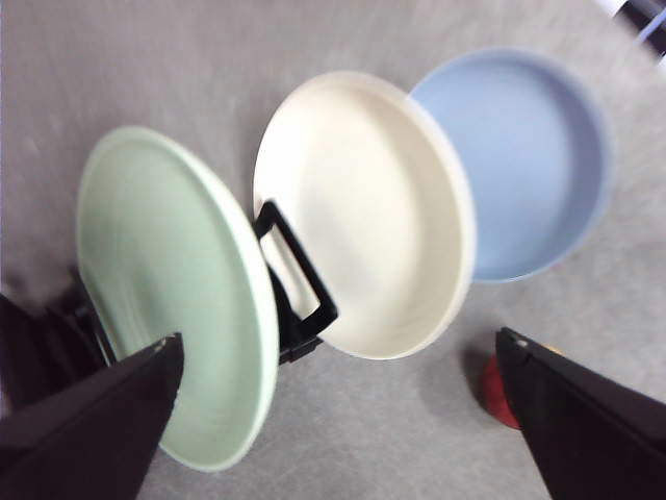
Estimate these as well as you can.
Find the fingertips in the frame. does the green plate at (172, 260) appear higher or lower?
higher
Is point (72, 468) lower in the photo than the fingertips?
yes
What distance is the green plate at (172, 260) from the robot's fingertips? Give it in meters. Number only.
0.190
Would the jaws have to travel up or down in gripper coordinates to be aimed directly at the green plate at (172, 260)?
down
